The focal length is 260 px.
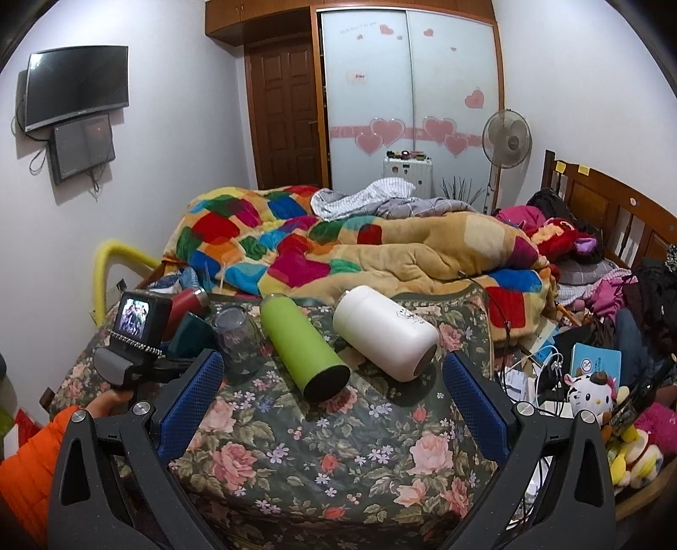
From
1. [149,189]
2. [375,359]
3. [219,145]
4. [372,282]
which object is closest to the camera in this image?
[375,359]

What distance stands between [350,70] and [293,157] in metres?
1.242

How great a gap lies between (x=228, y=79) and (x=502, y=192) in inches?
115.04

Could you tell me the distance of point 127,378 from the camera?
19.6 cm

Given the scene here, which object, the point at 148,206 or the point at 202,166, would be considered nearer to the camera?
the point at 148,206

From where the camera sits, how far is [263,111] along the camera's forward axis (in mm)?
2391

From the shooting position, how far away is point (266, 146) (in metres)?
2.617

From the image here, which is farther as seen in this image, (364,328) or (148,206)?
(148,206)

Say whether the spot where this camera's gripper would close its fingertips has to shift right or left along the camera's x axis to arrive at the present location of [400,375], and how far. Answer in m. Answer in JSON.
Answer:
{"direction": "right", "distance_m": 0.085}

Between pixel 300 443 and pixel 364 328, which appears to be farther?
pixel 364 328

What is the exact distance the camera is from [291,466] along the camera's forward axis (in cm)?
24.2

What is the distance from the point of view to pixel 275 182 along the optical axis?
2.856 m

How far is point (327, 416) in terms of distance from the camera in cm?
29.5

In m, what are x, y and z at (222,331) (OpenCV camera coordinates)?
(-0.142, 0.068, 0.321)

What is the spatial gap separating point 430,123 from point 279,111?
1615mm

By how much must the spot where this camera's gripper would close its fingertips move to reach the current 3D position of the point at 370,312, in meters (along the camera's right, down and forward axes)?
(0.049, 0.004, 0.201)

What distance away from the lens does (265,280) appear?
2.239 feet

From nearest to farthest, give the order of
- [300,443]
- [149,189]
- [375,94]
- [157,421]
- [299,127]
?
[157,421], [300,443], [149,189], [375,94], [299,127]

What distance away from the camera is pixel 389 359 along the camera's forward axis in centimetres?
29.8

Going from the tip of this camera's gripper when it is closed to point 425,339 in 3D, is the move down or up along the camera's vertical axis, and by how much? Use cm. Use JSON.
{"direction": "down", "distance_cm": 3.3}

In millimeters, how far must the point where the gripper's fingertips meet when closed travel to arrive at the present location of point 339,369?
180

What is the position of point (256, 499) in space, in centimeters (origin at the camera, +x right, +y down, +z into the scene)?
(-8.3, 24.5, 20.6)

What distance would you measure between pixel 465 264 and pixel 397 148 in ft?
5.414

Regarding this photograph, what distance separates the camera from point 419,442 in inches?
9.91

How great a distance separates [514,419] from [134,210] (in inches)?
71.59

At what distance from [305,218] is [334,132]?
4.516 feet

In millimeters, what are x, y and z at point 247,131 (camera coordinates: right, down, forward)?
(-947, -1691, 2539)
